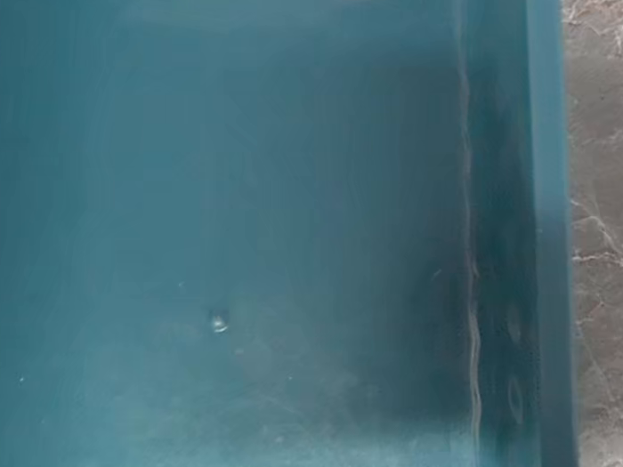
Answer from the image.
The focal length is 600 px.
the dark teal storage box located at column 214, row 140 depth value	17.4 centimetres
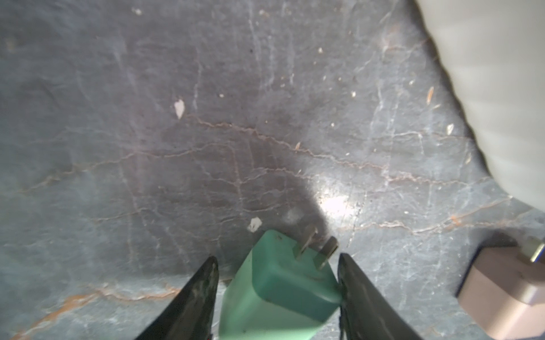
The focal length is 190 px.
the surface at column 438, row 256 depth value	12.1 centimetres
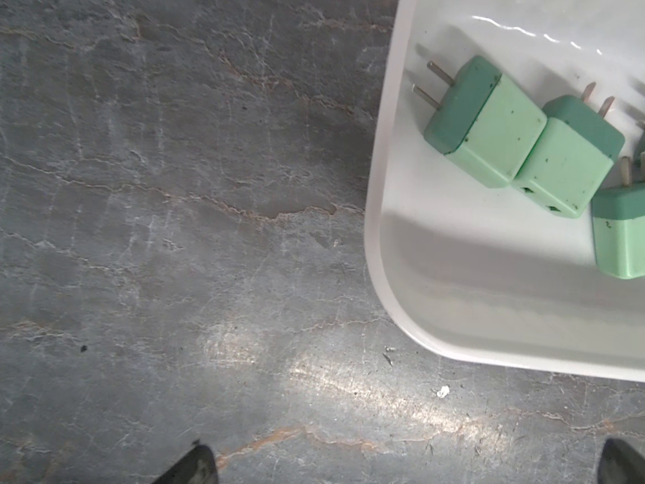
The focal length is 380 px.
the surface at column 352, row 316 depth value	21.0 centimetres
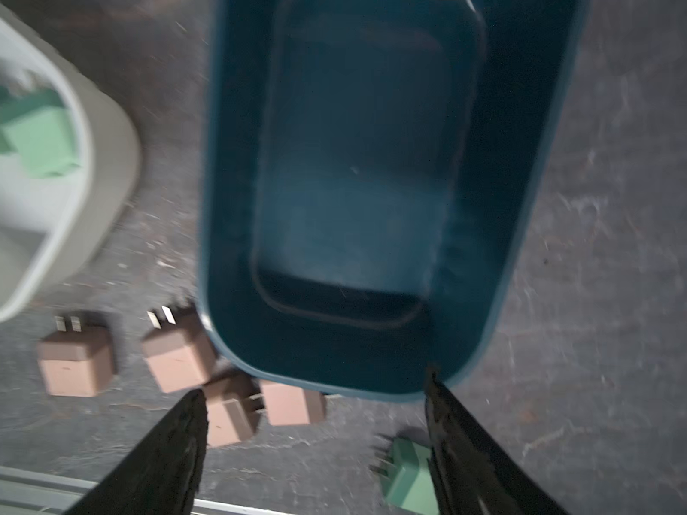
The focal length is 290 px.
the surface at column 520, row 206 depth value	15.8 centimetres
